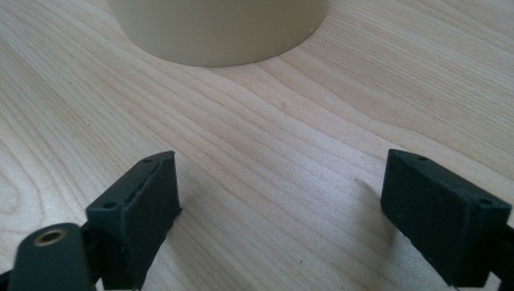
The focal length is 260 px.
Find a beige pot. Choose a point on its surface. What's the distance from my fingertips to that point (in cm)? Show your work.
Where the fingertips would meet: at (277, 160), depth: about 11.2 cm
Beige pot: at (196, 33), depth: about 12.0 cm
Forward = object depth - fingertip depth = 12.0 - 11.2 = 0.8 cm
Right of the fingertips: about -3.6 cm
Down from the fingertips: about -5.7 cm
Straight-line distance = sqrt(forward^2 + right^2 + down^2) = sqrt(0.8^2 + (-3.6)^2 + (-5.7)^2) = 6.8 cm
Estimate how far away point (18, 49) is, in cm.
14.4
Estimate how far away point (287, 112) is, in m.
0.123
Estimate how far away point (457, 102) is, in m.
0.125
